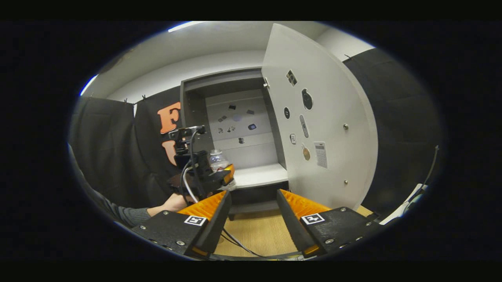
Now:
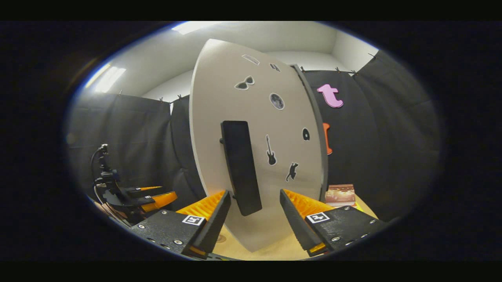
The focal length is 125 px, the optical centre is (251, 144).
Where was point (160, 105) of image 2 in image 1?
[124, 106]
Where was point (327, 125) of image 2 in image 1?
hidden
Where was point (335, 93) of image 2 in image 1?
hidden
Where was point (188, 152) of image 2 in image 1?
[155, 155]
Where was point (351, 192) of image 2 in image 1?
hidden
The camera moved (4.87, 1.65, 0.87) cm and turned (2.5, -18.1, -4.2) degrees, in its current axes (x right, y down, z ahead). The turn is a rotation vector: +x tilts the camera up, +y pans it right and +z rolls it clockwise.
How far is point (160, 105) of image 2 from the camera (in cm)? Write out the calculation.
Match in image 1: (124, 106)
Lens distortion: too large to triangulate
Depth ≈ 97.0 cm
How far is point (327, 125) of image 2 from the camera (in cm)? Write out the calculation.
Match in image 1: hidden, so can't triangulate
Depth ≈ 77.9 cm
